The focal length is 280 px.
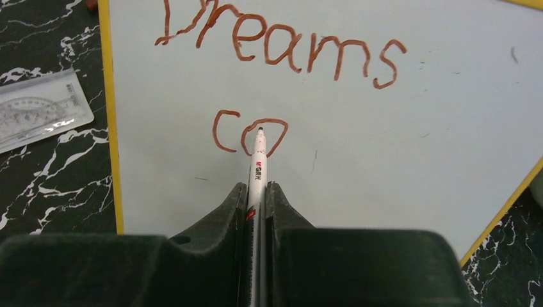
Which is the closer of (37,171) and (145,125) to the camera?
(145,125)

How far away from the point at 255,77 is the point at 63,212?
0.821 ft

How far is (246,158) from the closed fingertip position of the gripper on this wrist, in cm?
7.9

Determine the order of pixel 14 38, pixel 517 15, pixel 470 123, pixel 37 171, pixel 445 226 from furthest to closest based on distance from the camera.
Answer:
1. pixel 14 38
2. pixel 37 171
3. pixel 445 226
4. pixel 470 123
5. pixel 517 15

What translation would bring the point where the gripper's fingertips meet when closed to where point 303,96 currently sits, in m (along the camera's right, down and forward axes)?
(0.031, -0.061, 0.054)

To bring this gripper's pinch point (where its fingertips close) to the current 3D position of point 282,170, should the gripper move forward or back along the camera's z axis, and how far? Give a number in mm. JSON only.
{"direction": "forward", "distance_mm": 83}

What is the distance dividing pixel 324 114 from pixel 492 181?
169 mm

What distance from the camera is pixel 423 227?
26.7cm

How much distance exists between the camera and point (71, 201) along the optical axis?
0.951 feet

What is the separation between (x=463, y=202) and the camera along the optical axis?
0.834 ft

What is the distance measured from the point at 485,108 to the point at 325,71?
13.0 centimetres

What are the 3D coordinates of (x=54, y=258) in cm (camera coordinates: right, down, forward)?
(-2.5, 1.2, 3.1)

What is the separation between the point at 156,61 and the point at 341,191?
17.8cm

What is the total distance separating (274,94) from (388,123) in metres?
0.092

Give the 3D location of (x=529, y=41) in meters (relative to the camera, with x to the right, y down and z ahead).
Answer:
(0.176, -0.079, 0.189)

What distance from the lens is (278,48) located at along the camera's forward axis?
18.7cm

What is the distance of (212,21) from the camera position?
17.7 centimetres

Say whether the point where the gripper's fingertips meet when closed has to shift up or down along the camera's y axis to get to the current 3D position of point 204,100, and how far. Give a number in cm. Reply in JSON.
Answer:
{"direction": "up", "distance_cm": 5.8}

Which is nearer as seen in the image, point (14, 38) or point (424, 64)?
point (424, 64)

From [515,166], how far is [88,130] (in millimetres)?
435

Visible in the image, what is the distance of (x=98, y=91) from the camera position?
1.114 feet

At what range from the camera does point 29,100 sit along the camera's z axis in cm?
31.5

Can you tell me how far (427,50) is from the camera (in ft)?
0.623

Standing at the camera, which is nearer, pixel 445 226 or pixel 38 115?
pixel 445 226

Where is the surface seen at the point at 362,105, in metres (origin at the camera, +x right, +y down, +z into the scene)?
(0.068, -0.038, 0.208)

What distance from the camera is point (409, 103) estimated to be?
0.208m

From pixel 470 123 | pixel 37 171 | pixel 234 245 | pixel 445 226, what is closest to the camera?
pixel 234 245
